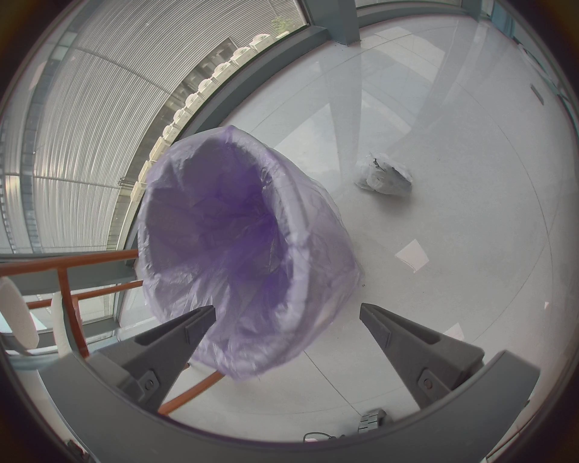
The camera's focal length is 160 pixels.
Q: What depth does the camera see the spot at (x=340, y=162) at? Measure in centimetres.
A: 30 cm
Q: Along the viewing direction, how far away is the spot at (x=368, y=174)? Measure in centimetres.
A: 24 cm
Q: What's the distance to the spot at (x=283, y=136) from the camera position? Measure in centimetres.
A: 34 cm
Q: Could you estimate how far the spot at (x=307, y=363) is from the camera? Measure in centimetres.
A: 31 cm
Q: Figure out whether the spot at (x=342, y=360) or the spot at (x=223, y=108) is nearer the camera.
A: the spot at (x=342, y=360)
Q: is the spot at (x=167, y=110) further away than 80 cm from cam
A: nope
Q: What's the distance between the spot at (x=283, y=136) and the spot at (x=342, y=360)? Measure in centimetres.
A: 54 cm
